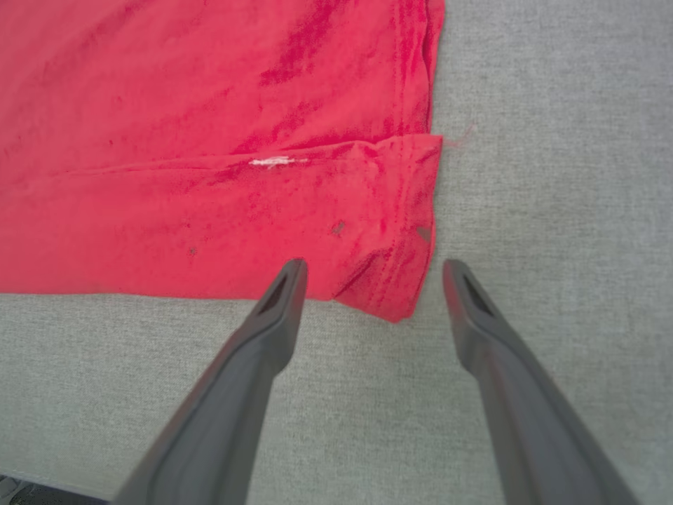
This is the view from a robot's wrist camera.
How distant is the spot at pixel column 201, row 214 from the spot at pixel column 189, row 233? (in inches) approximately 0.5in
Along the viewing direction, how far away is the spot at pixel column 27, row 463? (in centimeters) approximately 20.8cm
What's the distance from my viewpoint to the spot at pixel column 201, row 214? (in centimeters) approximately 17.8cm
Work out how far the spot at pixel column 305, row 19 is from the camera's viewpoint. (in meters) approximately 0.177m
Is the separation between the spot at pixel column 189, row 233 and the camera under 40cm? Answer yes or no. yes
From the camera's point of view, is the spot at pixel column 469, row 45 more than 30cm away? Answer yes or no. no
